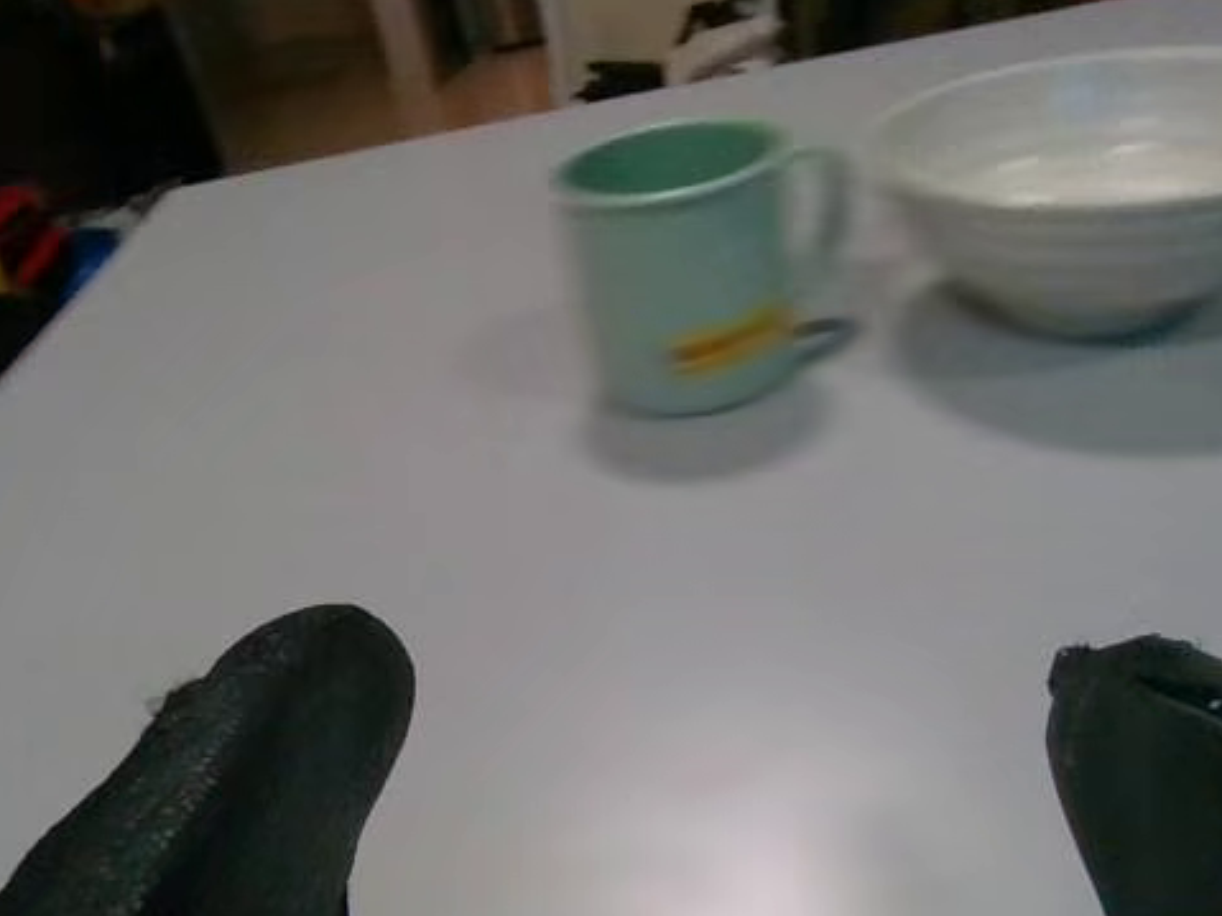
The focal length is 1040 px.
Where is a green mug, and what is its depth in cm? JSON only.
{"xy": [695, 287], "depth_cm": 34.7}
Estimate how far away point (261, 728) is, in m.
0.074
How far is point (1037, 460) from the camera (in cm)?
32.9
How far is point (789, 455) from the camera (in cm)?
35.4
